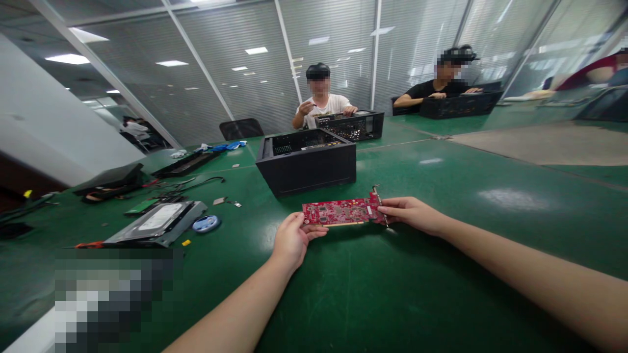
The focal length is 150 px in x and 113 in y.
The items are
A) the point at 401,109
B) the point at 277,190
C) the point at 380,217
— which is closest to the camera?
the point at 380,217

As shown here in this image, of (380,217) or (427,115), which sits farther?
(427,115)

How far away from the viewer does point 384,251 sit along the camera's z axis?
11.56 inches

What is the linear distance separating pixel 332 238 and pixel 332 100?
1.52 metres

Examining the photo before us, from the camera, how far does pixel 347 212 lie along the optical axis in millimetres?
331

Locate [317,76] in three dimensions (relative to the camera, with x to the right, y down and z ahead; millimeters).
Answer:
(10, -978, 1068)

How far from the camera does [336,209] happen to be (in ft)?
1.10

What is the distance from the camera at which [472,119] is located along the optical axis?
3.411 ft

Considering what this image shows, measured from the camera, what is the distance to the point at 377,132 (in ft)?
3.00

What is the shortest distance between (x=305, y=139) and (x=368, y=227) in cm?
58.4

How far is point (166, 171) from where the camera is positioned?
86.2 centimetres

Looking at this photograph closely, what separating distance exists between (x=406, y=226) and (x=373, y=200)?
0.328ft

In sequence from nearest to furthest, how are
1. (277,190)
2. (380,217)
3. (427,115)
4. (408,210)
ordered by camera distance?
(408,210)
(380,217)
(277,190)
(427,115)

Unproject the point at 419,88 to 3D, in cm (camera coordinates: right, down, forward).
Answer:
(89.1, -107.3, 131.7)

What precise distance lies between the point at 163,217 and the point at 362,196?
54.5cm

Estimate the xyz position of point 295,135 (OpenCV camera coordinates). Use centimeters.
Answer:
(-9.9, -28.3, 71.1)

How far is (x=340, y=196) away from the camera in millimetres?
477

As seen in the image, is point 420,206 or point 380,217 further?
point 380,217

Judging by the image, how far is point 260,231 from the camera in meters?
0.39

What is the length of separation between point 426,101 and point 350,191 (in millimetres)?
1441

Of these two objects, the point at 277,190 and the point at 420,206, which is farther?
the point at 277,190

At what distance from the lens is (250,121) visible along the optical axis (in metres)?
1.86

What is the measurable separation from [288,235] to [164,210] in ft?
1.40
